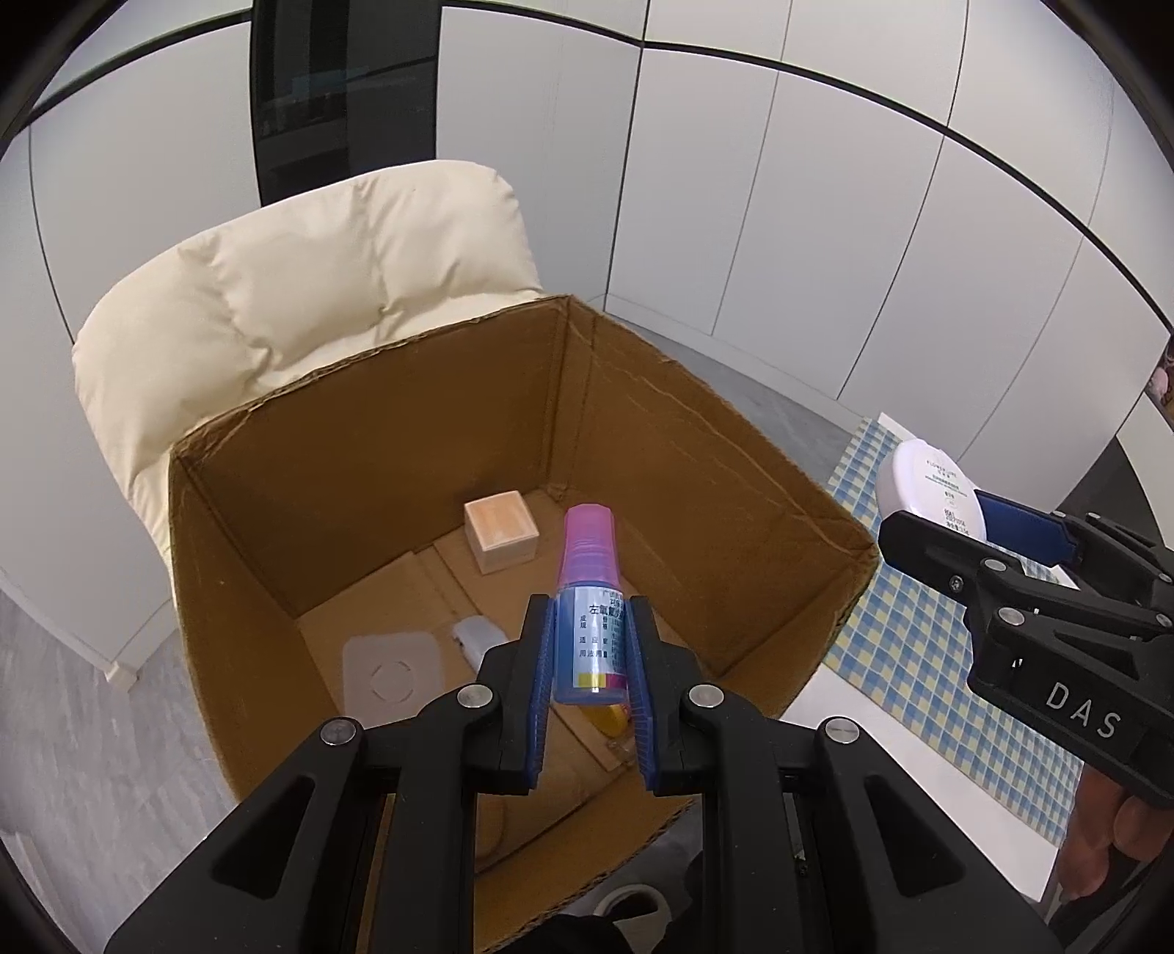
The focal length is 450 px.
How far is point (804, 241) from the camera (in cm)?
101.4
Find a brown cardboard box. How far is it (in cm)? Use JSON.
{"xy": [315, 505], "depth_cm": 27.6}
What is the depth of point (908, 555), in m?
0.115
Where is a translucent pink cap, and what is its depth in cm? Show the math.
Pixel: (588, 551)
Endpoints: (564, 546), (615, 546)
Size in the image = 615 - 564 = 51 px
Actual size ≈ 1.5 cm
Depth = focal length × actual size / size in the image = 450 × 1.5 / 51 = 13.2 cm
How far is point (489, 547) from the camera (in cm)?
35.7
